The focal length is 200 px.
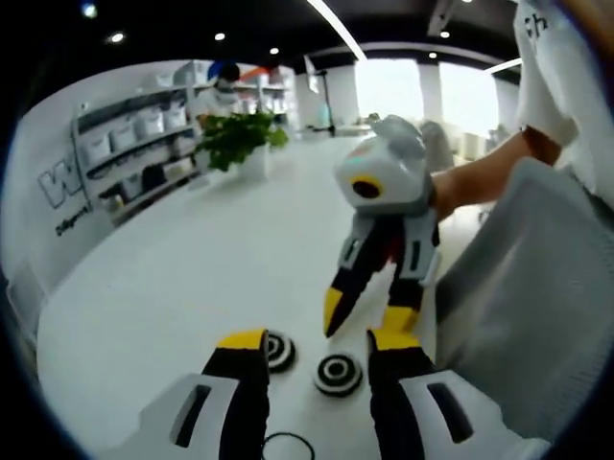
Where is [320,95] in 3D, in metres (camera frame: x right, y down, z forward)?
(0.180, -3.446, 4.183)

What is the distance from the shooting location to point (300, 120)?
15.370ft

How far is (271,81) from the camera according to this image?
10.655 ft

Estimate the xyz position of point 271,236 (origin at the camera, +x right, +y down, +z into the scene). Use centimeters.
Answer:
(-7.8, 0.3, 37.8)

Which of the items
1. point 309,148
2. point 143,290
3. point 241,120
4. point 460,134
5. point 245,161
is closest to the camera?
point 143,290

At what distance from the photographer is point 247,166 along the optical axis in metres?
0.731

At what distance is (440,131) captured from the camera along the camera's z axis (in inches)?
27.71

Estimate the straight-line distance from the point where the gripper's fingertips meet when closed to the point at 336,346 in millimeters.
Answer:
85

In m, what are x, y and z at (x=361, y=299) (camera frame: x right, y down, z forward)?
(0.056, 0.076, 0.228)

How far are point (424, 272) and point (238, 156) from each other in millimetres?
710

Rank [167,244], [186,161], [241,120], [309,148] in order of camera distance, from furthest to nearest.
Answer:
[186,161] > [309,148] > [241,120] > [167,244]

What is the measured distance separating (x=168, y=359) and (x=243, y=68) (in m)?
4.484

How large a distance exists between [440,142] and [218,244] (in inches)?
36.66

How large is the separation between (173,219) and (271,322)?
1.828ft

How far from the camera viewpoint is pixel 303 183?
628 mm

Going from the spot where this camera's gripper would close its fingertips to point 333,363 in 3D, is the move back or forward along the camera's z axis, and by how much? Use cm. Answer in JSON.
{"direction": "forward", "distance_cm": 3.0}

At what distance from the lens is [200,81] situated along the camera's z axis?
1.755m

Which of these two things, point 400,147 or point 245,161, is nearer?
point 400,147

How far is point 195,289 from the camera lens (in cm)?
27.1

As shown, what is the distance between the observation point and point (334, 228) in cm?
37.2

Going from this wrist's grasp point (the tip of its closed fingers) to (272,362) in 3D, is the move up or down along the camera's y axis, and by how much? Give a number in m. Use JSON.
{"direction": "down", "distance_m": 0.055}

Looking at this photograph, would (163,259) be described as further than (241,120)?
No

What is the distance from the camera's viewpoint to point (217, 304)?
24.3 cm

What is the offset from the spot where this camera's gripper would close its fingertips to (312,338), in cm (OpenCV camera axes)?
(-0.5, 4.9, 7.5)

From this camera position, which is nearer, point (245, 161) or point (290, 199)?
point (290, 199)

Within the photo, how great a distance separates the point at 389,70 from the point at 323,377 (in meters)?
5.611

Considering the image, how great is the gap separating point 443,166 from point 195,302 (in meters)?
0.973
